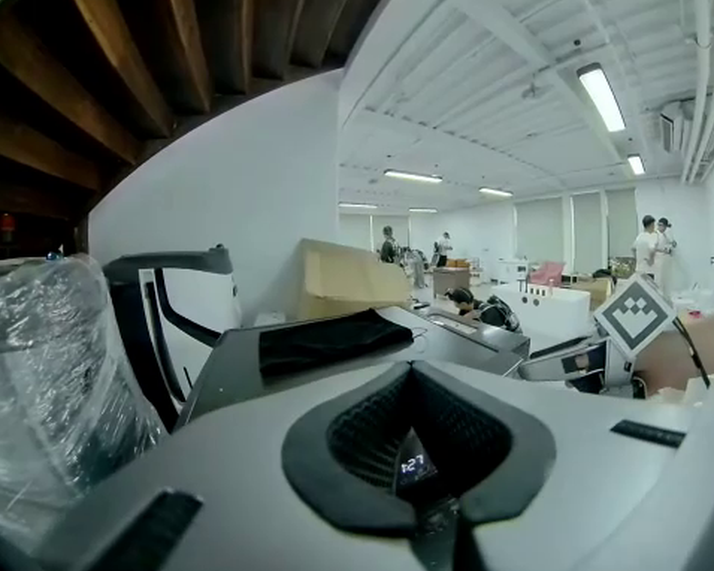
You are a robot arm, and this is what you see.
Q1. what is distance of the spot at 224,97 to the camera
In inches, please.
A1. 42 inches

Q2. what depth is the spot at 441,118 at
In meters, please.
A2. 2.07 meters

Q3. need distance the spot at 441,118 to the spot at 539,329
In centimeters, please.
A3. 321 centimeters

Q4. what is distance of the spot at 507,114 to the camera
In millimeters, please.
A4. 1707 millimeters

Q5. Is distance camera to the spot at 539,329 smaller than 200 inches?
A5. yep

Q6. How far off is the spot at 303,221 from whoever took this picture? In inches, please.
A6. 61 inches

